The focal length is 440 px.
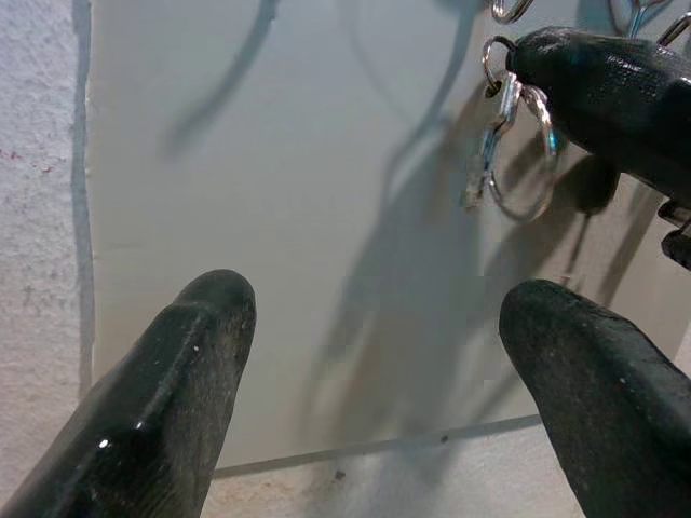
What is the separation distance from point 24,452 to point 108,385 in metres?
0.101

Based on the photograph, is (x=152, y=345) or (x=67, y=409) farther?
(x=67, y=409)

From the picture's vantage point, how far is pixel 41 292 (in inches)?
4.54

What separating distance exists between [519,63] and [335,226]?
71 millimetres

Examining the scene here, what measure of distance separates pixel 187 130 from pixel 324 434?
0.387ft

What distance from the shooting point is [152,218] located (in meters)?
0.116

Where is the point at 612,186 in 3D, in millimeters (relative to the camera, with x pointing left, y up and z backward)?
(-102, 27, -171)

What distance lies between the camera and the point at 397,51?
0.123 metres

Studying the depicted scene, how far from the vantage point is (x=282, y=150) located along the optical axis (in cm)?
12.1

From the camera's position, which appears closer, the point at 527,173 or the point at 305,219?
the point at 305,219

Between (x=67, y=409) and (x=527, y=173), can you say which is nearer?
(x=67, y=409)

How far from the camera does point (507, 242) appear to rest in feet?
0.532

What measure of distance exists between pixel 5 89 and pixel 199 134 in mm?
42

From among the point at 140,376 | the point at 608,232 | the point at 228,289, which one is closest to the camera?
the point at 140,376

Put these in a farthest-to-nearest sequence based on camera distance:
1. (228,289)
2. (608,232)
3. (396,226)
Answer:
(608,232), (396,226), (228,289)

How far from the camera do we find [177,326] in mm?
70

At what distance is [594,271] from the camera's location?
18.5cm

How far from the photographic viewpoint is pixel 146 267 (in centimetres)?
12.0

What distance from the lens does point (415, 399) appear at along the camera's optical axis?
0.177 meters

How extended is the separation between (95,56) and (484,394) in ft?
0.598

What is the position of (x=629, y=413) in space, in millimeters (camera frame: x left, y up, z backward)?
(-39, -22, -61)

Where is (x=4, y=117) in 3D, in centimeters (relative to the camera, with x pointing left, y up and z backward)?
(7.9, 3.2, -10.0)

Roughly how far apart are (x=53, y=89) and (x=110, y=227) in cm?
3.4
